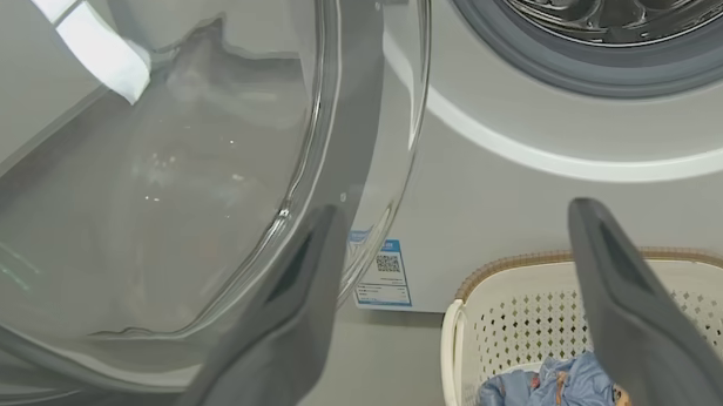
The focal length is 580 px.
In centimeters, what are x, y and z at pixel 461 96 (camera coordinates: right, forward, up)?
(9.2, 51.8, 9.7)

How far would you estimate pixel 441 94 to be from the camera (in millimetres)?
522

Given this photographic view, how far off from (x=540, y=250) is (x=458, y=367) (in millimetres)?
155

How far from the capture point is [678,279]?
543mm

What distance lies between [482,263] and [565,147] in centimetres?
16.1

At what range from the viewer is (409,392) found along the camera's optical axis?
63.7cm

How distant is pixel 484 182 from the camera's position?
0.55 meters

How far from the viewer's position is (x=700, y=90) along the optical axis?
45.2cm

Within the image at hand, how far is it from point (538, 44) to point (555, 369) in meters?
0.30

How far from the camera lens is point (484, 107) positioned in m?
0.52

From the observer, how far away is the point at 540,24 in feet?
1.58

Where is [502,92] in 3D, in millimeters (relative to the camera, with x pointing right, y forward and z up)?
(127, 504, 100)

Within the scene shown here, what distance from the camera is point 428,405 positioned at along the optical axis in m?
0.62

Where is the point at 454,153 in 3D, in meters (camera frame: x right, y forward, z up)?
(0.088, 0.535, 0.047)

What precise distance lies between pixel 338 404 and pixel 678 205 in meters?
0.40

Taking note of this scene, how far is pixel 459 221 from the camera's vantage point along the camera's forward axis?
0.59 meters
